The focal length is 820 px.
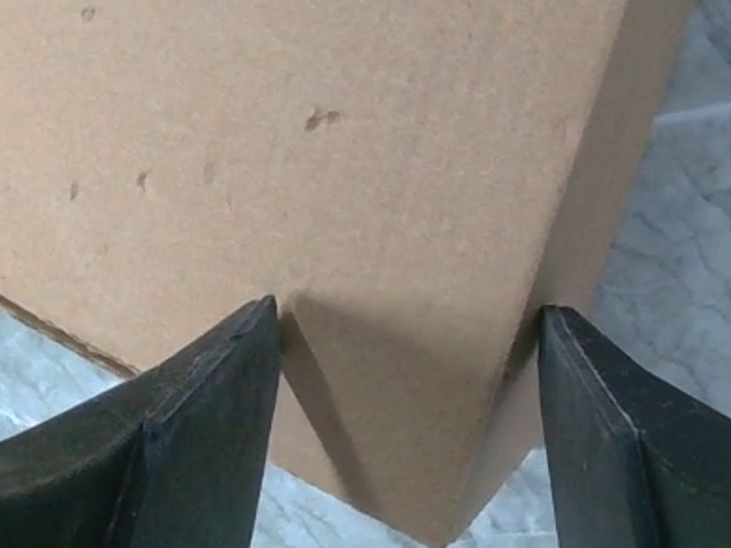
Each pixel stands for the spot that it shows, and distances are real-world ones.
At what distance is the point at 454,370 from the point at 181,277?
57 millimetres

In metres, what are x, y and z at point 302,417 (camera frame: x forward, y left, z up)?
(0.154, 0.011, -0.026)

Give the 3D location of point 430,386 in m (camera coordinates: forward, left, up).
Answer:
(0.142, -0.012, -0.019)

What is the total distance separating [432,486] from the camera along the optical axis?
0.145 metres

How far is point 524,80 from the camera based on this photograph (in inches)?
4.95

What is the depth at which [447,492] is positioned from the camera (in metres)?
0.144

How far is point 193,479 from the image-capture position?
9.7 cm

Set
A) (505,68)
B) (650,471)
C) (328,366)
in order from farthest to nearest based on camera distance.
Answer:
(328,366) → (505,68) → (650,471)

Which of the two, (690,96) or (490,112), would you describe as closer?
(490,112)

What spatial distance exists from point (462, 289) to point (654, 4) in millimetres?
58

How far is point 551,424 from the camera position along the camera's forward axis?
126 millimetres

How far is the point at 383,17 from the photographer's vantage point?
135mm

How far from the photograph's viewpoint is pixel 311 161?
14.5 centimetres

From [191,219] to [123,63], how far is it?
1.31 inches

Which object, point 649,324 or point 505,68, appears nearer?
point 505,68

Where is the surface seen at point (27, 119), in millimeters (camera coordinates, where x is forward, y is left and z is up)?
(173, 69, 32)

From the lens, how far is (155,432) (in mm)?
90

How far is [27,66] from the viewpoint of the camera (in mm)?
171

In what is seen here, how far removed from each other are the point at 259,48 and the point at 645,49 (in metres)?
0.069

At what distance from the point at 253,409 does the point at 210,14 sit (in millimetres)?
73

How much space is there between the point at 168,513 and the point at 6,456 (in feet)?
0.055

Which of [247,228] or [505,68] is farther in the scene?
[247,228]

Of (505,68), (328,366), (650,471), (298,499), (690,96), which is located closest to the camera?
(650,471)
